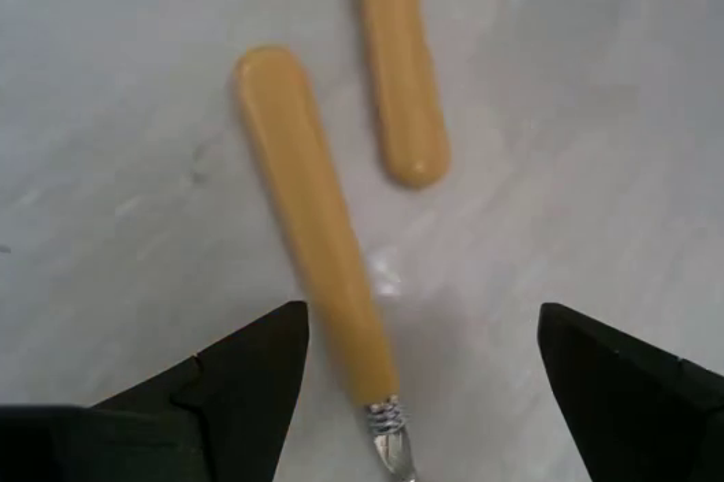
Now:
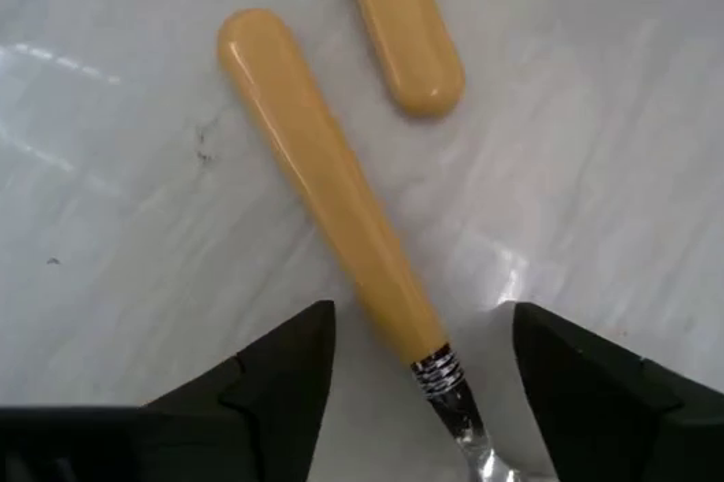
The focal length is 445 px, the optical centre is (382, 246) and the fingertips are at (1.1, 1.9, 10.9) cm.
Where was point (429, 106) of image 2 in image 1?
[413, 177]
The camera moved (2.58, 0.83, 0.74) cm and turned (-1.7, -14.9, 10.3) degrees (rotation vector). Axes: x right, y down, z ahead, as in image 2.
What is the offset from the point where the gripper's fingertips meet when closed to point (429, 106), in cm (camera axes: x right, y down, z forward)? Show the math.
Same point in image 1: (413, 177)
Lens distortion: small
With the camera's turn undone = (413, 177) rotated by (1.7, 14.9, -10.3) degrees = (519, 144)
Disparity in x = 519 - 429 = 90 px
Pixels from centre = 519 - 382 = 137 px
Depth = (focal length * move right - pixels from centre * move ahead) / disparity = (445 * 2.58 - 137 * 0.74) / 90 = (1148.1 - 101.38) / 90 = 1046.72 / 90 = 11.6 cm
Right of the camera = (x - centre x) * depth / focal length = (429 - 382) * 11.6 / 445 = 1.2 cm
Down from the camera = (y - centre y) * depth / focal length = (106 - 246) * 11.6 / 445 = -3.6 cm
Offset = (right, down, depth) - fingertips = (1.2, -3.6, 11.6) - (1.1, 1.9, 10.9) = (0.1, -5.5, 0.7) cm
Between the fingers? no
